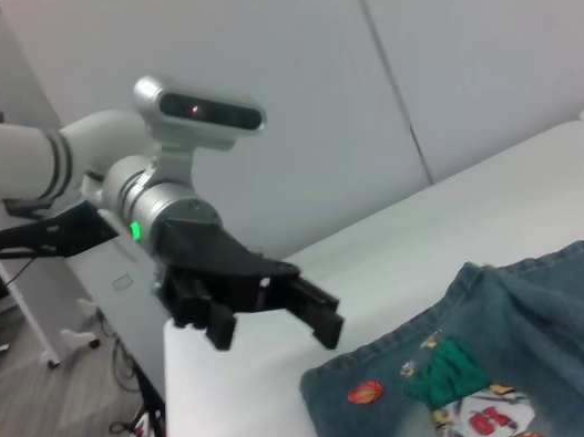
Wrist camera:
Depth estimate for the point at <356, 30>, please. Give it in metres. The point at <356, 30> is at a depth of 0.809 metres.
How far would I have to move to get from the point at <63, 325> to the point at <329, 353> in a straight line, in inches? The vector from the point at <63, 325> to the point at <329, 353> has a length of 95.8 inches.
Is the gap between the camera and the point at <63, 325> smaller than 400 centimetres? Yes
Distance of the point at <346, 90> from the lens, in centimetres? Looking through the camera, the point at <346, 90> is about 82.9 centimetres away.
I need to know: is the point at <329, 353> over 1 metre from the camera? No
